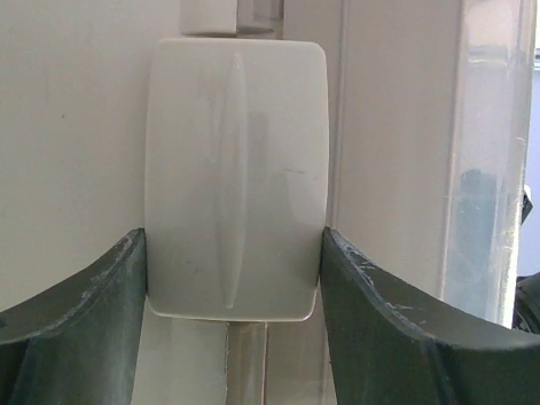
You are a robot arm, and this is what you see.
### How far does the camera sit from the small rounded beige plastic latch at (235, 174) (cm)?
13.4 centimetres or so.

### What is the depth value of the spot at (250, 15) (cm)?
I'd say 14.8 centimetres.

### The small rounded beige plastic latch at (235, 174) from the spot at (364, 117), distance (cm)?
About 5.2 centimetres.

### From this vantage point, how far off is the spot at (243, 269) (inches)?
Looks like 5.4 inches.

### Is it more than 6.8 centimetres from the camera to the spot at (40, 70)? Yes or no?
yes

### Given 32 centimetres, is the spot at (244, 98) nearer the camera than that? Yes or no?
yes

